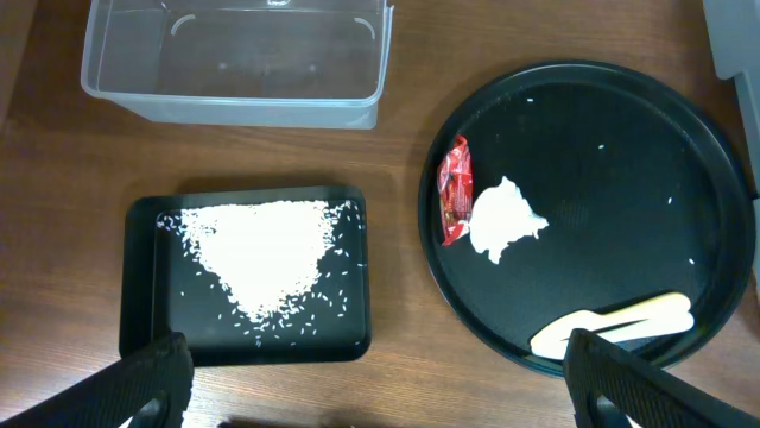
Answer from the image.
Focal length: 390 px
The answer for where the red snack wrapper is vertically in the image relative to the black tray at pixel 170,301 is up.
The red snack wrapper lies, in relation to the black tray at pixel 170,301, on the right side of it in the image.
